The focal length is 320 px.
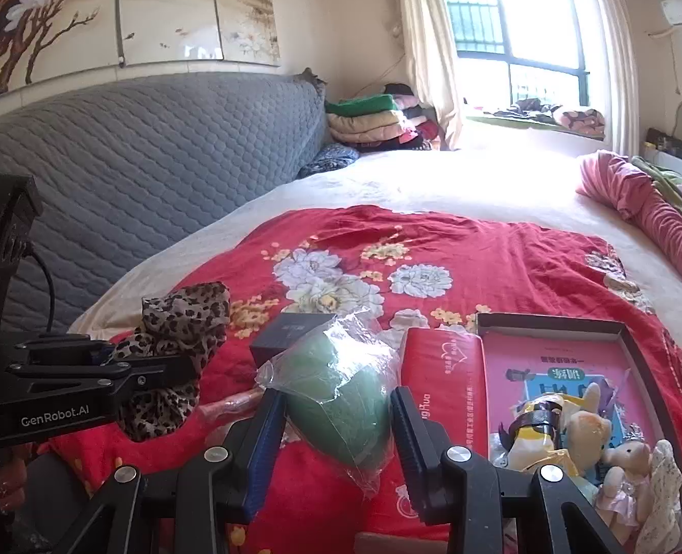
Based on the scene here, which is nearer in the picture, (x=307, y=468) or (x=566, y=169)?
(x=307, y=468)

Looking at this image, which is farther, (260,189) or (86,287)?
(260,189)

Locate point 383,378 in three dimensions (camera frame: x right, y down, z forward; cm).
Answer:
(1.7, 4.0, 12.0)

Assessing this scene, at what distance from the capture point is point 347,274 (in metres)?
0.546

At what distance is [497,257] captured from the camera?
21.09 inches

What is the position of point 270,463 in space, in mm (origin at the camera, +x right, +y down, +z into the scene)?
(-22, 57, 84)

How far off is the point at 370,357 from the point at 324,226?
2.057 ft

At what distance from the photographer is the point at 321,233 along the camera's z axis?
71.3cm

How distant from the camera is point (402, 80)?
236.8 cm

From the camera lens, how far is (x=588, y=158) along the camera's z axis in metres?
0.826

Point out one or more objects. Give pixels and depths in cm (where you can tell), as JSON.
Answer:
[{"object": "small dark box", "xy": [291, 338]}, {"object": "open shallow box", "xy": [632, 378]}, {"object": "clear plastic bag", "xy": [342, 402]}, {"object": "red box", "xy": [442, 366], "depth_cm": 22.1}]

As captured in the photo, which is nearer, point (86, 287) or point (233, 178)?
point (86, 287)

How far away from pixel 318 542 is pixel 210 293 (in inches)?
7.92

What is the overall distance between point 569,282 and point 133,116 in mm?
1114

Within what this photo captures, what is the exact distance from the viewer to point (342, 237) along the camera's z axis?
67.0cm

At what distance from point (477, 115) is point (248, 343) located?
2936 millimetres

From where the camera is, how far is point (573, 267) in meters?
0.459

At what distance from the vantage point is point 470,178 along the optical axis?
3.521 feet
